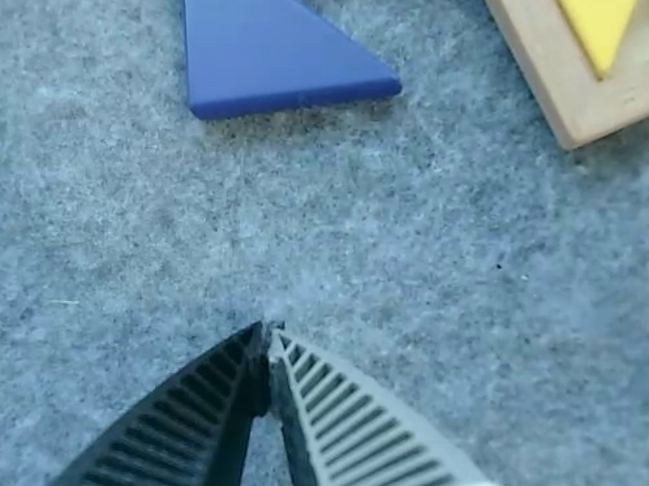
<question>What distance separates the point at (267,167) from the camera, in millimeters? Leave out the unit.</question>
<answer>137</answer>
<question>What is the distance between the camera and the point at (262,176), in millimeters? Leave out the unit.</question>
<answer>137</answer>
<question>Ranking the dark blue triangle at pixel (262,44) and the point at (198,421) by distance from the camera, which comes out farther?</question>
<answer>dark blue triangle at pixel (262,44)</answer>
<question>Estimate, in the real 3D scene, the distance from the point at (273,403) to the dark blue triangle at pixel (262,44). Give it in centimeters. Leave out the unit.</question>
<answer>7.7</answer>
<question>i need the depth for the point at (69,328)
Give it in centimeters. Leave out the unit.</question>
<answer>14.2</answer>
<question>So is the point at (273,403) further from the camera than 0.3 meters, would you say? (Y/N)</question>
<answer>N</answer>
